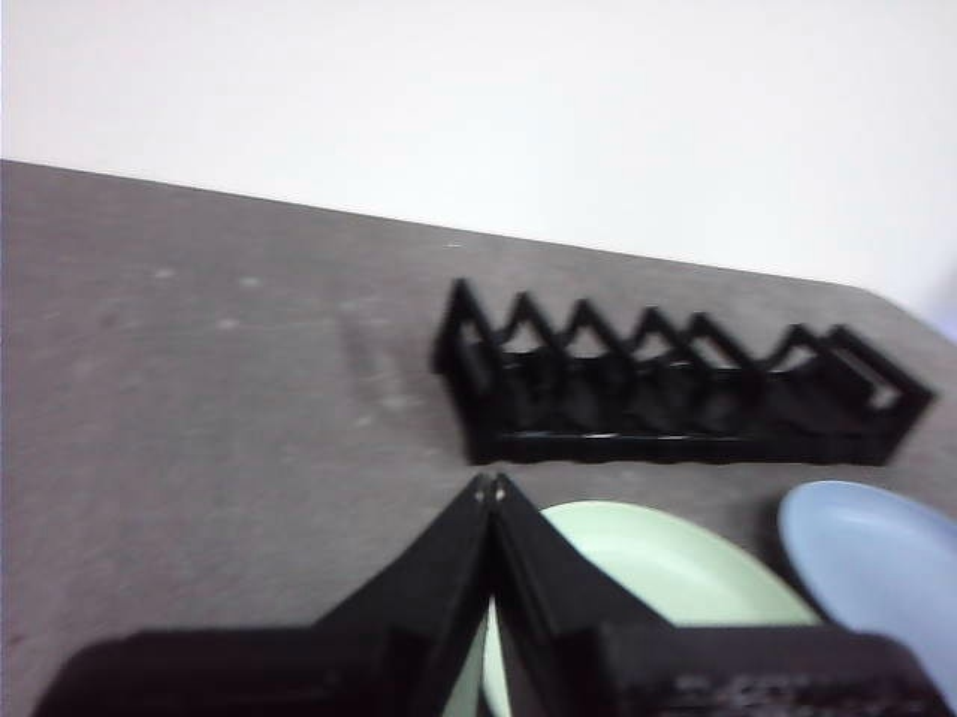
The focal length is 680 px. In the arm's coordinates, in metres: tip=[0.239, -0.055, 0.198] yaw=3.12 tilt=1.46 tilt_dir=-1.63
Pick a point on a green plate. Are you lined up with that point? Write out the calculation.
Green plate: pixel (660, 577)
Going straight down, the gripper lands: below the image
Offset right in the image ≈ 0.148 m
Offset up in the image ≈ 0.180 m
Image right, in the arm's axes = (cos(yaw), sin(yaw)) = (cos(3.12), sin(3.12)) = (-1.000, 0.022)
Image up, in the arm's axes = (-sin(yaw), cos(yaw)) = (-0.022, -1.000)
Move = offset right × image right + offset up × image up = 0.148 × (-1.000, 0.022) + 0.180 × (-0.022, -1.000) = (-0.152, -0.177) m
New position = tip + move = (0.239, -0.055) + (-0.152, -0.177) = (0.087, -0.232) m
Distance to move = √((-0.152)² + (-0.177)²) = 0.233 m
Lined up (within 0.02 m)? 0.233 ≥ 0.02, so no
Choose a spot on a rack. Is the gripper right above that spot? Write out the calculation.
Rack: pixel (672, 389)
Going straight down, the gripper lands: below the image
Offset right in the image ≈ 0.194 m
Offset up in the image ≈ 0.370 m
Image right, in the arm's axes = (cos(yaw), sin(yaw)) = (cos(3.12), sin(3.12)) = (-1.000, 0.022)
Image up, in the arm's axes = (-sin(yaw), cos(yaw)) = (-0.022, -1.000)
Move = offset right × image right + offset up × image up = 0.194 × (-1.000, 0.022) + 0.370 × (-0.022, -1.000) = (-0.202, -0.366) m
New position = tip + move = (0.239, -0.055) + (-0.202, -0.366) = (0.037, -0.421) m
Distance to move = √((-0.202)² + (-0.366)²) = 0.418 m
Lined up (within 0.02 m)? 0.418 ≥ 0.02, so no
